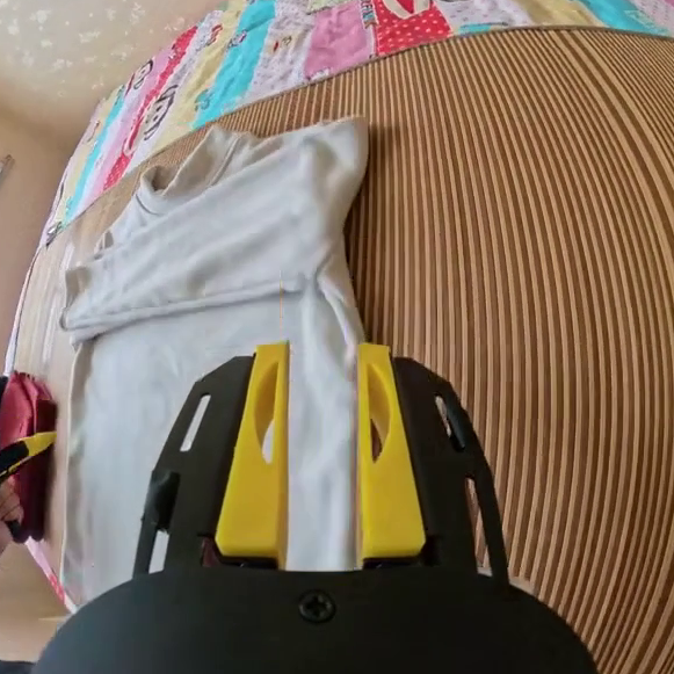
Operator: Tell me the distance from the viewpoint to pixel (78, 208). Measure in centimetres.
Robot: Close to 92 centimetres.
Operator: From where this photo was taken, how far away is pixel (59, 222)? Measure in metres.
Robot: Roughly 1.01 metres from the viewpoint.
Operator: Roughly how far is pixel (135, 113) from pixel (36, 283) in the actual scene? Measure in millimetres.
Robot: Estimated: 780 millimetres.
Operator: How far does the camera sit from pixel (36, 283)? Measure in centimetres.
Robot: Around 96 centimetres.
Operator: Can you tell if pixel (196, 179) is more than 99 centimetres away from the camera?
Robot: nope
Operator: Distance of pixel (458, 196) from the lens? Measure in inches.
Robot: It's 12 inches away.
